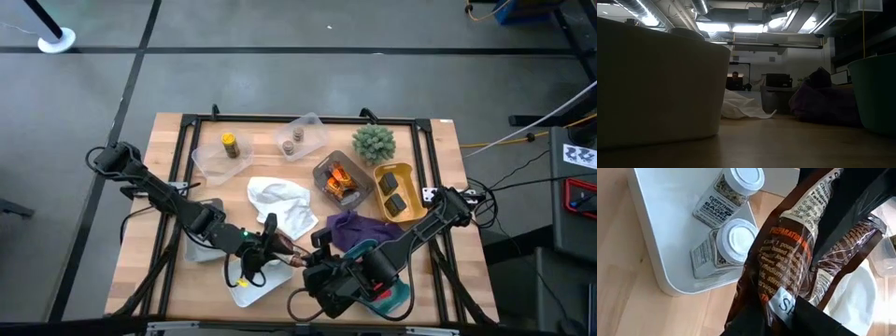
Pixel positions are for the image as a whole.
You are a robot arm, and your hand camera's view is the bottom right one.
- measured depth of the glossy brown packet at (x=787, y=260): 9.1cm
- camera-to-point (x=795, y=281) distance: 9.1cm
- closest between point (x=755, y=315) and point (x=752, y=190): Point (x=755, y=315)
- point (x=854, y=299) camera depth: 37.8cm
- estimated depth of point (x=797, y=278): 9.2cm
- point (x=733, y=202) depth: 28.8cm
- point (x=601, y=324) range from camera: 26.1cm
